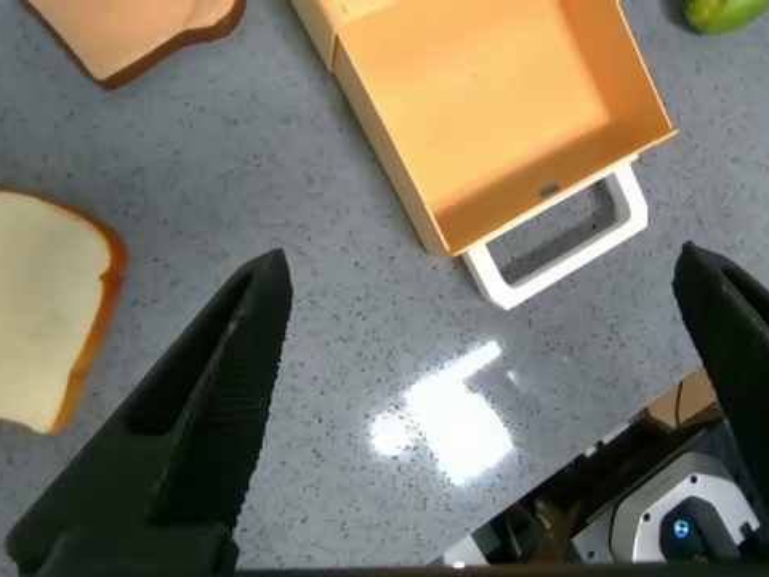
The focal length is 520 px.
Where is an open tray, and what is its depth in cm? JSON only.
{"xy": [499, 111], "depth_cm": 40.6}
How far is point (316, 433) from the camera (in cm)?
37.2
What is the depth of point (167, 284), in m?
0.347
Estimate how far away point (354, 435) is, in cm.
37.9
